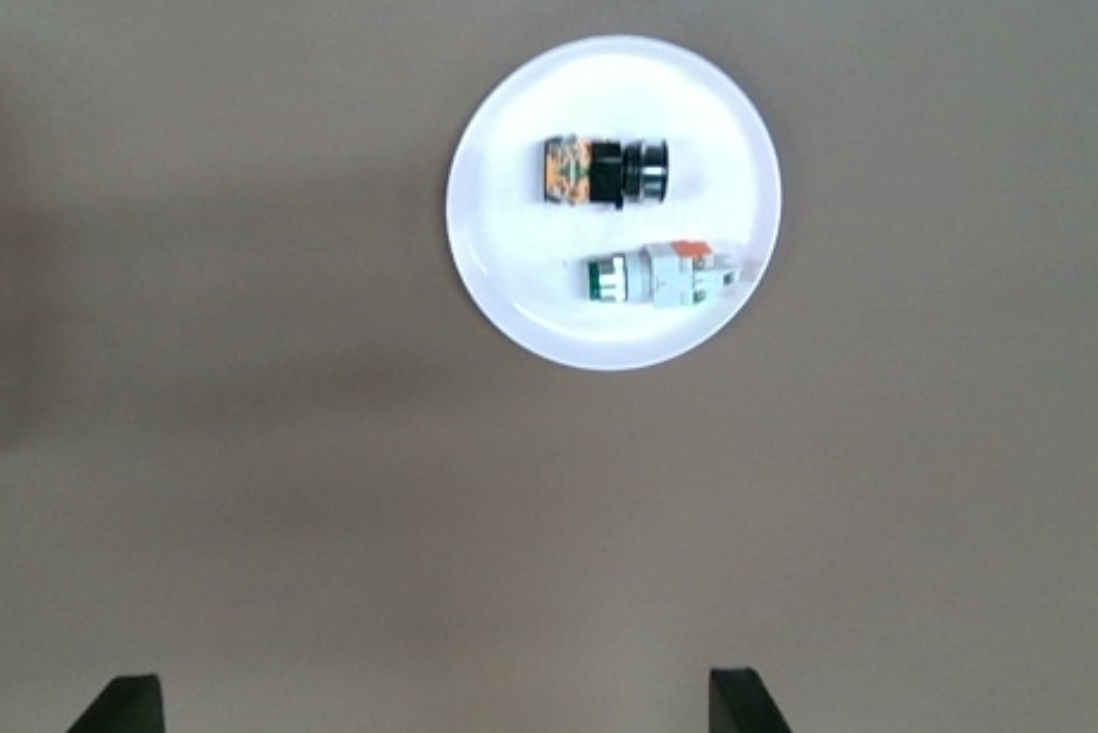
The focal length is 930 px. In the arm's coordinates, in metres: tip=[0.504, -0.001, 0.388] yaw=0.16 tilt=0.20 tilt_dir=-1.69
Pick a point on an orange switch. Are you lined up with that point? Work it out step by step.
Orange switch: pixel (605, 173)
Going straight down, the gripper lands at: (506, 253)
Offset right in the image ~ 0.054 m
Offset up in the image ~ 0.048 m
Image right, in the arm's axes = (cos(yaw), sin(yaw)) = (cos(0.16), sin(0.16)) = (0.987, 0.159)
Image up, in the arm's axes = (-sin(yaw), cos(yaw)) = (-0.159, 0.987)
Move = offset right * image right + offset up * image up = 0.054 * (0.987, 0.159) + 0.048 * (-0.159, 0.987) = (0.046, 0.056) m
New position = tip + move = (0.504, -0.001) + (0.046, 0.056) = (0.550, 0.055) m
Distance to move = sqrt(0.046**2 + 0.056**2) = 0.072 m
Lined up (within 0.02 m)? 0.072 >= 0.02, so no
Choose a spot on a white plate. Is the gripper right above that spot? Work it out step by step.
White plate: pixel (516, 290)
Going straight down, the gripper lands at: (506, 253)
Offset right in the image ~ 0.006 m
Offset up in the image ~ -0.021 m
Image right, in the arm's axes = (cos(yaw), sin(yaw)) = (cos(0.16), sin(0.16)) = (0.987, 0.159)
Image up, in the arm's axes = (-sin(yaw), cos(yaw)) = (-0.159, 0.987)
Move = offset right * image right + offset up * image up = 0.006 * (0.987, 0.159) + (-0.021) * (-0.159, 0.987) = (0.009, -0.020) m
New position = tip + move = (0.504, -0.001) + (0.009, -0.020) = (0.513, -0.021) m
Distance to move = sqrt(0.009**2 + (-0.020)**2) = 0.022 m
Lined up (within 0.02 m)? 0.022 >= 0.02, so no
